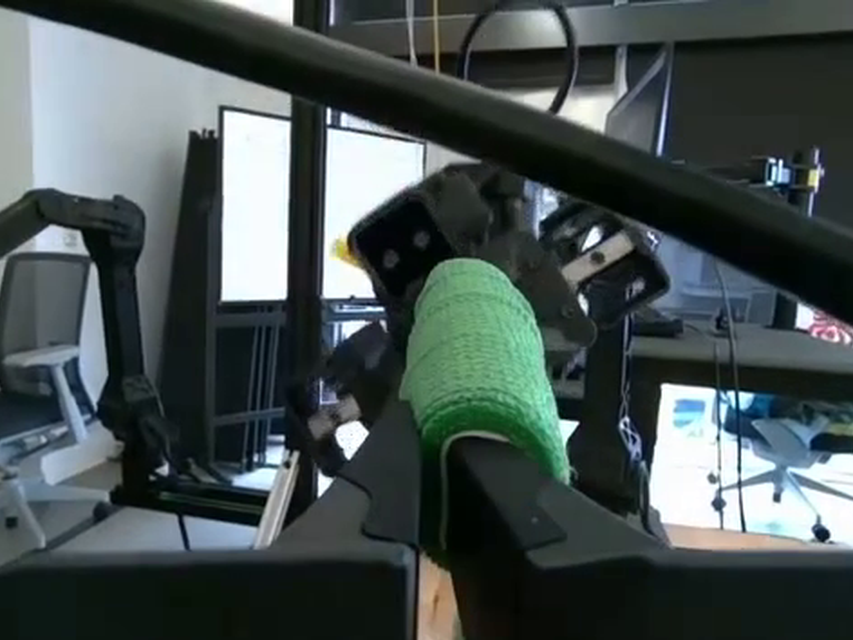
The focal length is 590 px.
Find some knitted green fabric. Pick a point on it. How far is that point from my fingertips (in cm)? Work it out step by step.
Where the fingertips would meet: pixel (433, 430), depth ≈ 10.9 cm
Knitted green fabric: pixel (476, 382), depth ≈ 9.3 cm
Ahead = object depth − fingertip depth = 9.3 − 10.9 = -1.6 cm
Right of the fingertips ≈ 0.5 cm
Down from the fingertips ≈ -1.0 cm
Straight-line distance = √(ahead² + right² + down²) = √((-1.6)² + 0.5² + (-1.0)²) = 2.0 cm
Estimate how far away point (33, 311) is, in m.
2.367
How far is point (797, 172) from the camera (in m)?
1.250
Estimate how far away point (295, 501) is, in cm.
72.1
